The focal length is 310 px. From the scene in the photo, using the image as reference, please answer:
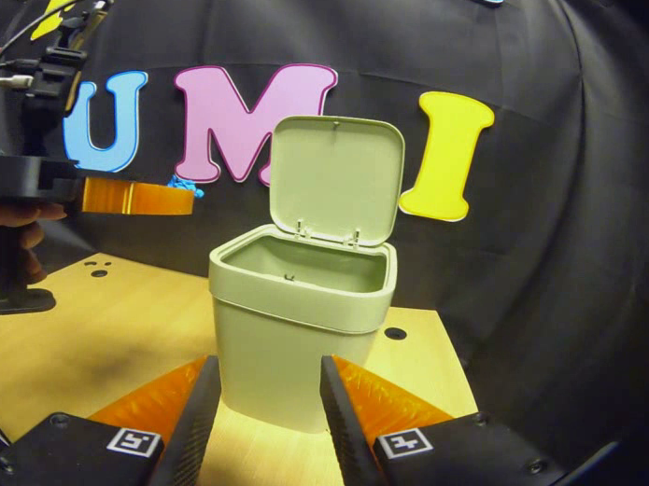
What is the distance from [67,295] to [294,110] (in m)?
0.733

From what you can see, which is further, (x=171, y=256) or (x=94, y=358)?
(x=171, y=256)

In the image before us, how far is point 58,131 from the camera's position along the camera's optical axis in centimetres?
51.9

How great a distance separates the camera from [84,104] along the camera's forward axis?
49.0 cm

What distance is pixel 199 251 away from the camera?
721 mm

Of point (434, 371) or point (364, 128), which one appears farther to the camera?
point (434, 371)

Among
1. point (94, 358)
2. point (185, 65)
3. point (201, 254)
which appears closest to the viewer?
point (94, 358)

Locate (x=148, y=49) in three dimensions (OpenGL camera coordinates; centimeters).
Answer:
(-38.6, 52.1, -46.7)

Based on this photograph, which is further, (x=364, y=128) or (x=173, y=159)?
(x=173, y=159)

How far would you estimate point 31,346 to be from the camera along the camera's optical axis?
0.313m

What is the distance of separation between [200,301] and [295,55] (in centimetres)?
65.6

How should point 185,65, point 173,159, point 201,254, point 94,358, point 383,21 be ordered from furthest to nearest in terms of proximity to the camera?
point 201,254 > point 173,159 > point 185,65 > point 383,21 > point 94,358

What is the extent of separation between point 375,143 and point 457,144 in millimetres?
265

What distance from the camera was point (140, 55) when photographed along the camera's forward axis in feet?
1.549

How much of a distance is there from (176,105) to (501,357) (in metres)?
1.080

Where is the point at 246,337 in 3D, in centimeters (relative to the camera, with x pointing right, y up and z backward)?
(-8.1, -11.7, -30.4)

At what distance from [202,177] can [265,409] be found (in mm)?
545

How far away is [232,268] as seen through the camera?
0.290 meters

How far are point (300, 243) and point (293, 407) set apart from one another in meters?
0.271

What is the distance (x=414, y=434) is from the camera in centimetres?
7.3

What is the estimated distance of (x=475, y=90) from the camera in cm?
47.8

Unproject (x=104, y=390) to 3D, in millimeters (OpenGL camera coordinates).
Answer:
(-322, -268, -313)

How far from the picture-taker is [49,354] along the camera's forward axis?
1.060 ft
